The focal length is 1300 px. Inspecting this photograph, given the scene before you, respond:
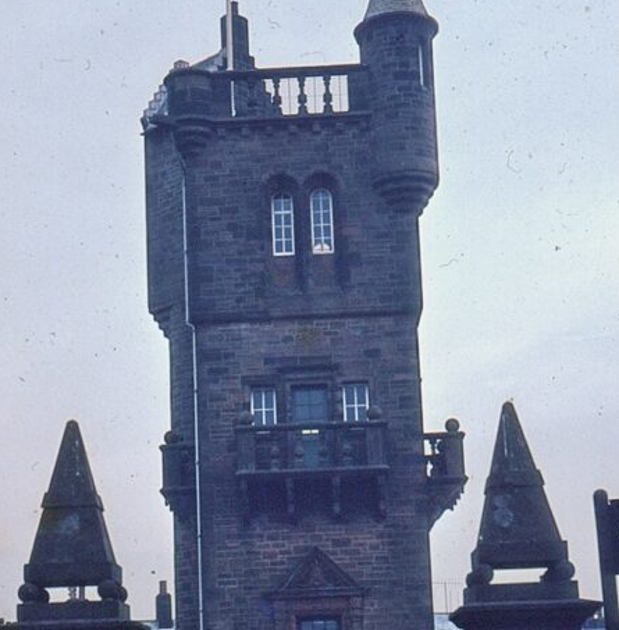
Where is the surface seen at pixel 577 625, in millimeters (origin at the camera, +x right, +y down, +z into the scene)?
(1827, 2109, 8817)

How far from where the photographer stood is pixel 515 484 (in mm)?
9187

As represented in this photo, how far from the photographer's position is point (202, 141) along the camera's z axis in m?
29.0

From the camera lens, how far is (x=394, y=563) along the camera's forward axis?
27.3m

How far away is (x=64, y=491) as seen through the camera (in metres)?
8.89

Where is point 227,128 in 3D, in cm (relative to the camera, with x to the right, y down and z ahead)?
(-183, -413, 2913)

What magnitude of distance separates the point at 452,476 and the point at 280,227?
6643mm

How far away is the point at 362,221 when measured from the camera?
94.1 feet

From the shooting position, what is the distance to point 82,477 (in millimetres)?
8963

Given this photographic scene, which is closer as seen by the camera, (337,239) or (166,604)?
(337,239)

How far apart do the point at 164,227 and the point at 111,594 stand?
70.2ft

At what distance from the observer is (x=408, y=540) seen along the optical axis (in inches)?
1078

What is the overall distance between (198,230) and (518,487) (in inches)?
790

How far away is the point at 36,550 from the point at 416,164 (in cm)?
2069

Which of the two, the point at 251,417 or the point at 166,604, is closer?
the point at 251,417

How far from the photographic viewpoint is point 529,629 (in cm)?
875

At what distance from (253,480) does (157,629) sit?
17.7 metres

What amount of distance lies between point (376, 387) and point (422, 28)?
8116 mm

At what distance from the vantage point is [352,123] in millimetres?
29219

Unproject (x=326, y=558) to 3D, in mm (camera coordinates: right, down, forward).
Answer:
(354, 5103, 27085)

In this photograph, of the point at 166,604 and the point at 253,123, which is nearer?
the point at 253,123
